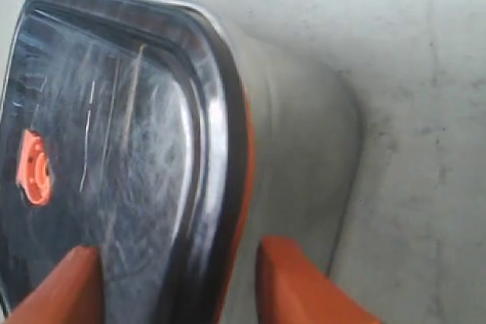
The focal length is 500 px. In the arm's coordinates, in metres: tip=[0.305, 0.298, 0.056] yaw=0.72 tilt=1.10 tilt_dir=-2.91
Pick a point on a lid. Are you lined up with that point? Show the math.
Lid: pixel (117, 146)
Where the gripper would land, going straight down: (183, 285)
Gap right in the image ≈ -0.038 m
Gap up in the image ≈ 0.035 m
Image right, in the arm's axes = (cos(yaw), sin(yaw)) = (cos(0.72), sin(0.72)) = (0.752, 0.659)
Image up, in the arm's axes = (-sin(yaw), cos(yaw)) = (-0.659, 0.752)
Move = gap right * image right + gap up * image up = -0.038 * (0.752, 0.659) + 0.035 * (-0.659, 0.752) = (-0.052, 0.001) m
Goal = tip + move = (0.305, 0.298) + (-0.052, 0.001) = (0.253, 0.299) m
Length of the move = sqrt((-0.052)^2 + 0.001^2) = 0.052 m
Lined up (within 0.02 m)? 0.052 >= 0.02, so no
